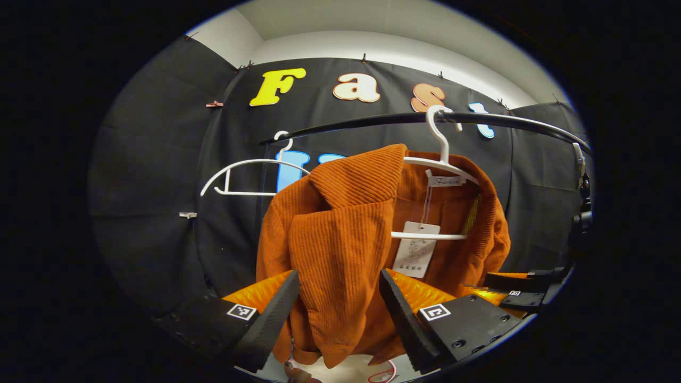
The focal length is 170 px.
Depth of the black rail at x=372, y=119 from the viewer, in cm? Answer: 24.5
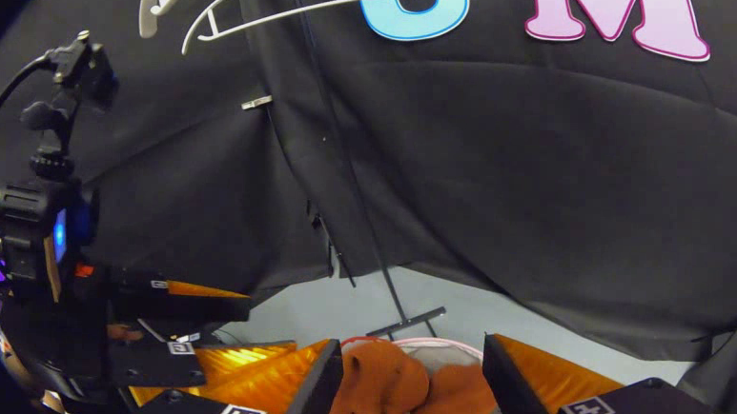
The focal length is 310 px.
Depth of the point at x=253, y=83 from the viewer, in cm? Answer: 91.0
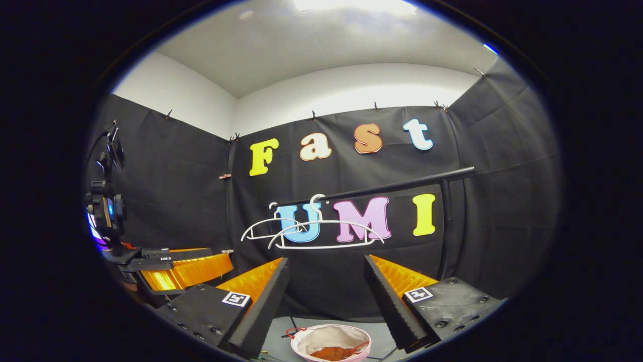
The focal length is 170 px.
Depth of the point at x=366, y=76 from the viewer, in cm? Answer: 147.7
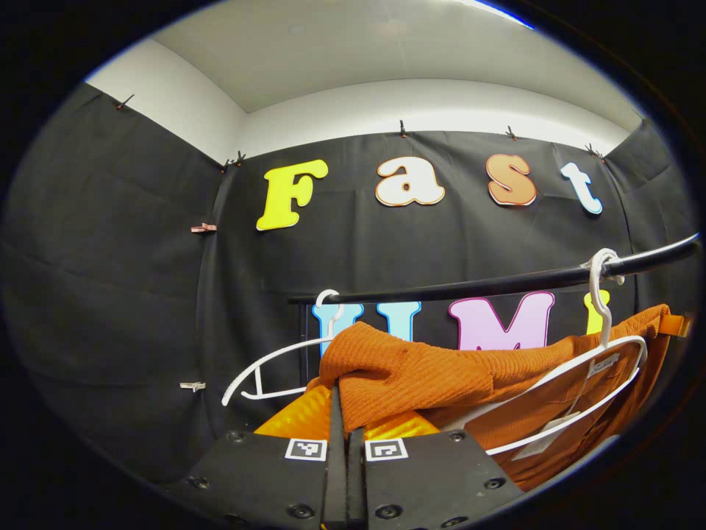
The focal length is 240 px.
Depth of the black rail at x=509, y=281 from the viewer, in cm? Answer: 18.4
